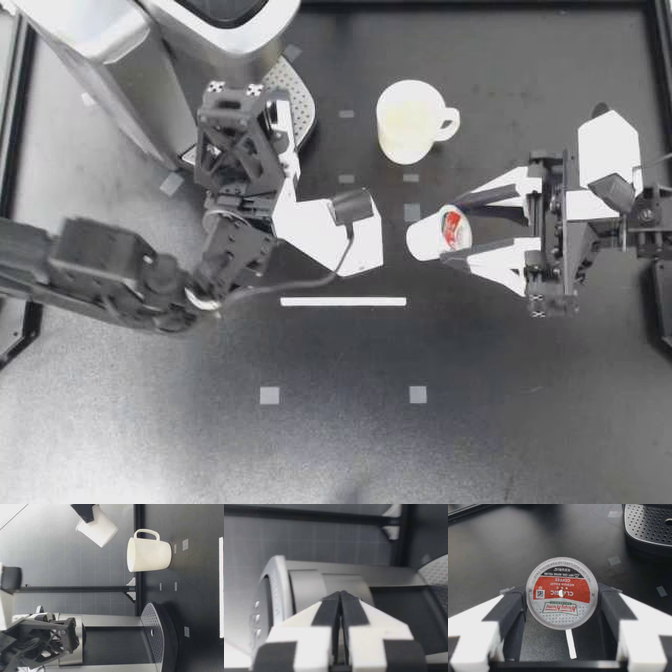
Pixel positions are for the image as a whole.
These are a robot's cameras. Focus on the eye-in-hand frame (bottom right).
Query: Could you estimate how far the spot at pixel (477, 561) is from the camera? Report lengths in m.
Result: 0.508
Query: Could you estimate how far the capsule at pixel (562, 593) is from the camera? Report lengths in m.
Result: 0.116
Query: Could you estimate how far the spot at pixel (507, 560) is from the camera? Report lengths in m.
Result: 0.484
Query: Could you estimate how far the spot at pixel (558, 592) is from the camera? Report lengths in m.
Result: 0.117
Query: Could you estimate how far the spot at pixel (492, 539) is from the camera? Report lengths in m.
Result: 0.547
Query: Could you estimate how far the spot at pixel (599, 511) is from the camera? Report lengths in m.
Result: 0.503
